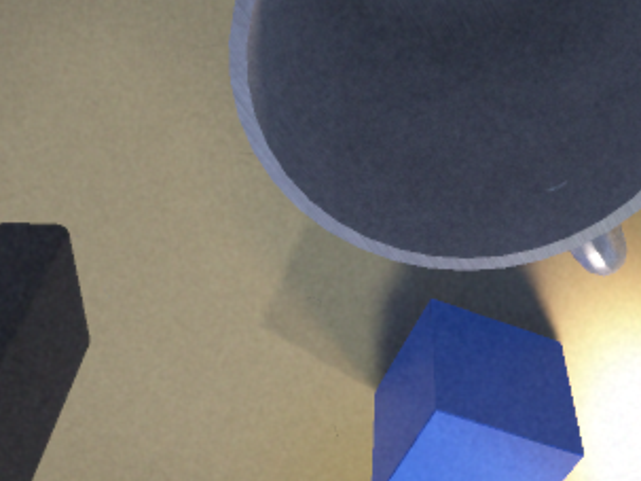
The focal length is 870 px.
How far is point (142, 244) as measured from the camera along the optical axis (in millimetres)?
311

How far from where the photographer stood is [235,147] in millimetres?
284

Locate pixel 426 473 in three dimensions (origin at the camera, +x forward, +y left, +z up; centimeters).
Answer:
(29.2, -3.5, -7.7)

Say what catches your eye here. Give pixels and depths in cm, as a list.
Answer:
- block (472, 424): 27.6 cm
- mug (477, 30): 24.8 cm

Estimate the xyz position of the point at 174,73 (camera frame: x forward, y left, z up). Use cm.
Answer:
(26.9, 4.5, 5.2)

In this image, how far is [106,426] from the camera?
1.218ft

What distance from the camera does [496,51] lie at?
23.8 centimetres

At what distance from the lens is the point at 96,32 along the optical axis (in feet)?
0.86

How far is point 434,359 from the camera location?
0.953 feet

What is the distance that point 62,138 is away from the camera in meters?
0.29

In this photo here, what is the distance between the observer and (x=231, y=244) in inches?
12.12
